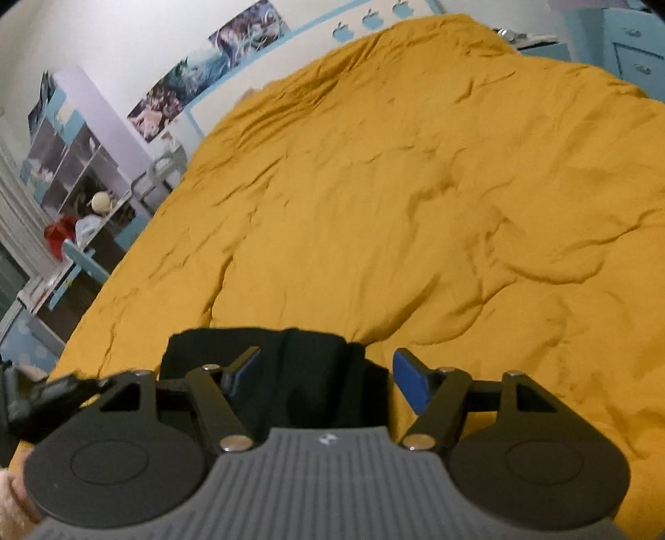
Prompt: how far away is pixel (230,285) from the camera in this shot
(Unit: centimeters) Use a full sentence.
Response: Pixel (230,285) sits 46.4 centimeters from the camera.

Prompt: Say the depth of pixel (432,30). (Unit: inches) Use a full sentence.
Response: In this image, the depth of pixel (432,30) is roughly 40.0 inches.

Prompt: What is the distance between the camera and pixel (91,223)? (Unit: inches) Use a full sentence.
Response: In camera coordinates, pixel (91,223) has a depth of 75.8 inches.

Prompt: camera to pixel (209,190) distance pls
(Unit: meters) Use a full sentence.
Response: The distance between the lens and pixel (209,190) is 1.190 meters.

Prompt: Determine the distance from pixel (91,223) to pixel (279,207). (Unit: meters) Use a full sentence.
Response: In the real scene, pixel (91,223) and pixel (279,207) are separated by 2.272 meters, point to point.

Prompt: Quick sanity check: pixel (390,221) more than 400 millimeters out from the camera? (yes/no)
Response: no

